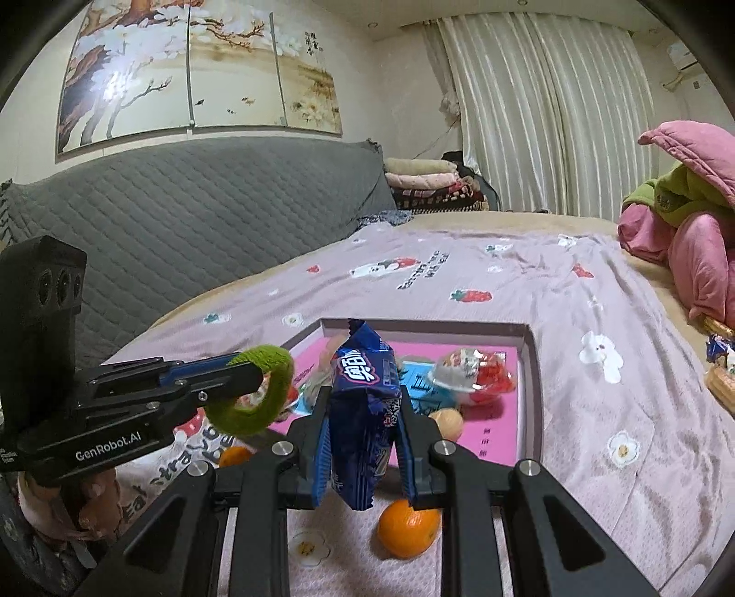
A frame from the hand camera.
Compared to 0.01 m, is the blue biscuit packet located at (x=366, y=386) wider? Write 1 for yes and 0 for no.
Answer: 1
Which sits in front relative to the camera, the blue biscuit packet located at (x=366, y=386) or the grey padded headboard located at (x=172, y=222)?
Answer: the blue biscuit packet
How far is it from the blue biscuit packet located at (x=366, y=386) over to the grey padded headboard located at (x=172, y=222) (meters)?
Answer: 0.881 m
